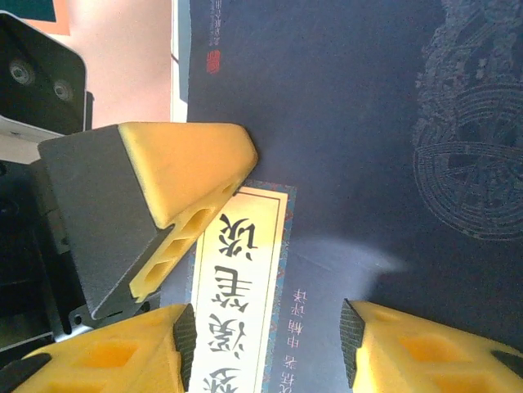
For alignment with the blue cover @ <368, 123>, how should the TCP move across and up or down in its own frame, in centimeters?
Shift 2.7 cm to the right and 5.2 cm up.
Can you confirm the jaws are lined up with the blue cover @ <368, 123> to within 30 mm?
No.
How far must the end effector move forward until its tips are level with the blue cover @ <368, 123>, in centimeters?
Looks like 1.9 cm.
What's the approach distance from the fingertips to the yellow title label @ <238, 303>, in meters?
The yellow title label @ <238, 303>: 0.015 m.
